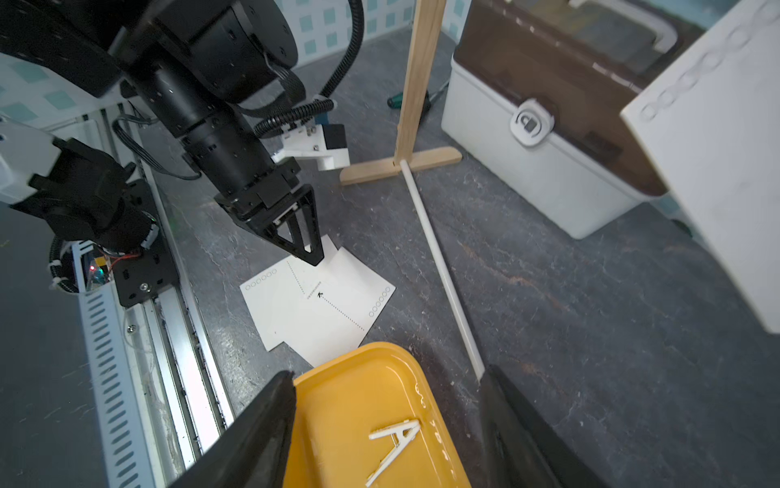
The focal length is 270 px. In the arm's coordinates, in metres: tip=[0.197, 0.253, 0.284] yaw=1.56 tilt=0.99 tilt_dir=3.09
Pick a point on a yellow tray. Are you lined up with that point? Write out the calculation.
Yellow tray: pixel (367, 392)
Where the gripper would land if it went straight down: (371, 401)
Error right in the image ≈ -0.006 m
Error up in the image ≈ 0.010 m
Image right, in the arm's axes = (cos(yaw), sin(yaw)) = (cos(1.56), sin(1.56)) = (0.011, 1.000)
Image up, in the arm's axes = (-sin(yaw), cos(yaw)) = (-1.000, 0.011)
Move = error right × image right + error up × image up = -0.006 × (0.011, 1.000) + 0.010 × (-1.000, 0.011) = (-0.010, -0.006) m
New position = tip + move = (0.197, 0.253) + (-0.010, -0.006) = (0.187, 0.247) m
Distance to move = √((-0.010)² + (-0.006)²) = 0.012 m
Lined up (within 0.02 m)? 0.012 < 0.02, so yes
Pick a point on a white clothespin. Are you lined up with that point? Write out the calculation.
White clothespin: pixel (410, 425)
Where the gripper would land if it went straight down: (371, 401)
Error right in the image ≈ 0.045 m
Error up in the image ≈ -0.023 m
Image right, in the arm's axes = (cos(yaw), sin(yaw)) = (cos(1.56), sin(1.56)) = (0.011, 1.000)
Image up, in the arm's axes = (-sin(yaw), cos(yaw)) = (-1.000, 0.011)
Move = error right × image right + error up × image up = 0.045 × (0.011, 1.000) + (-0.023) × (-1.000, 0.011) = (0.023, 0.045) m
New position = tip + move = (0.197, 0.253) + (0.023, 0.045) = (0.220, 0.298) m
Distance to move = √(0.023² + 0.045²) = 0.051 m
Lined up (within 0.02 m)? 0.051 ≥ 0.02, so no
